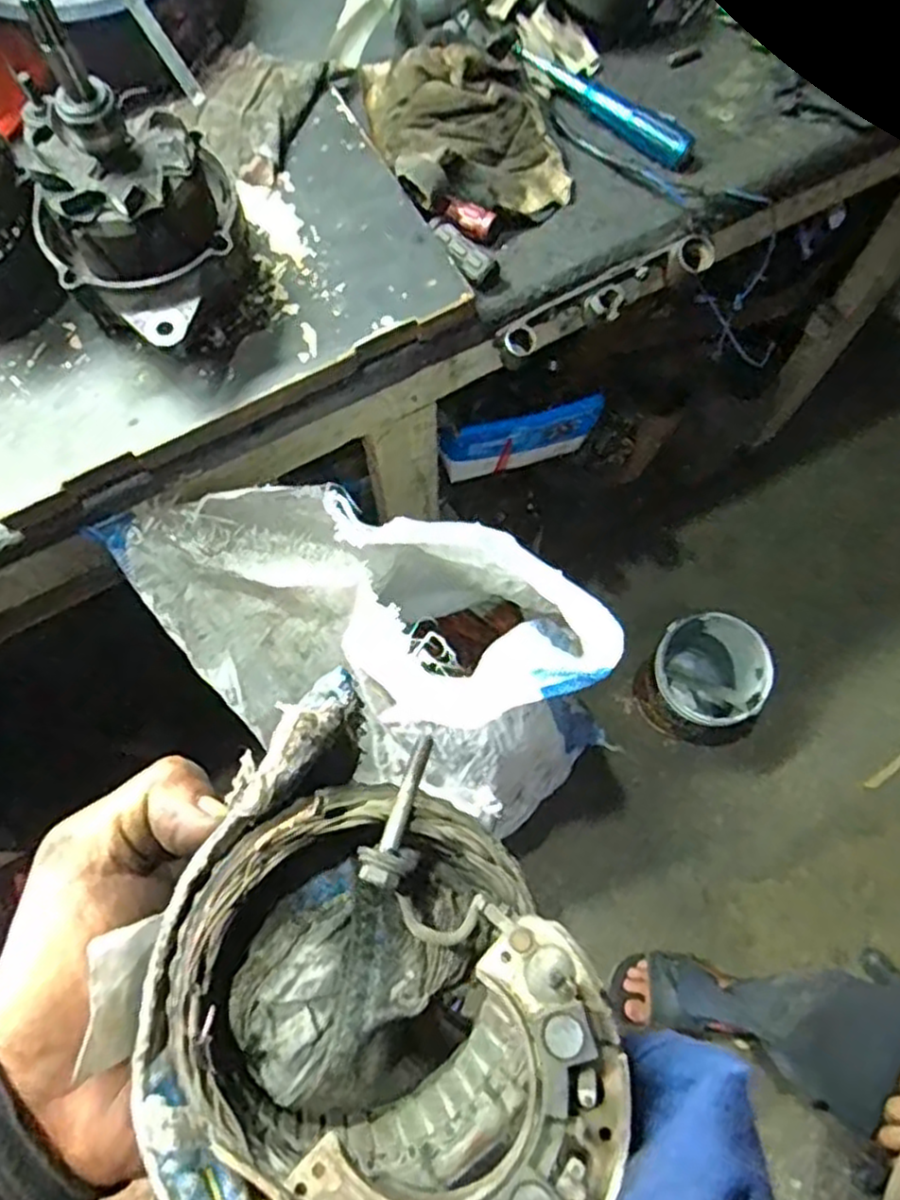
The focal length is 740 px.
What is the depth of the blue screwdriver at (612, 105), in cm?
64.0
